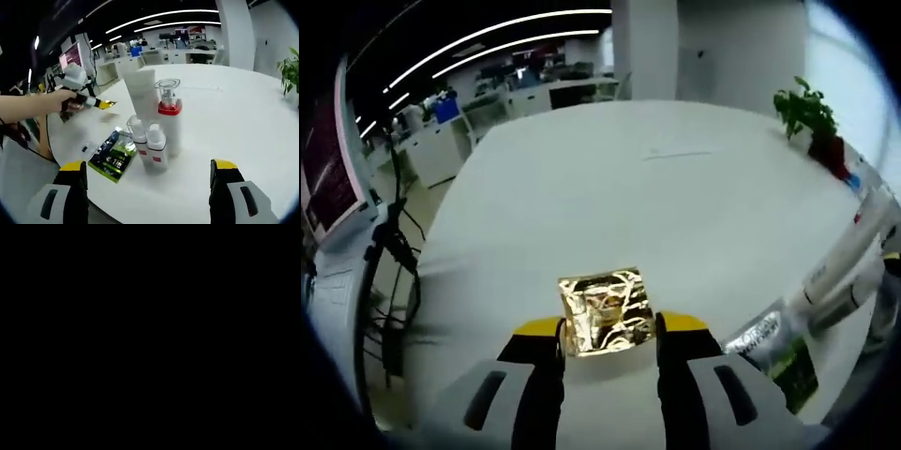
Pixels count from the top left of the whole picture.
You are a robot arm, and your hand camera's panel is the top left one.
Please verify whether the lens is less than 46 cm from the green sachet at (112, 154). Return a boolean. true
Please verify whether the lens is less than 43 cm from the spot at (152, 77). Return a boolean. true
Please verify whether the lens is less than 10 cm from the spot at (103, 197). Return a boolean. false
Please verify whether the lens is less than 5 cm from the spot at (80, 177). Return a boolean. false
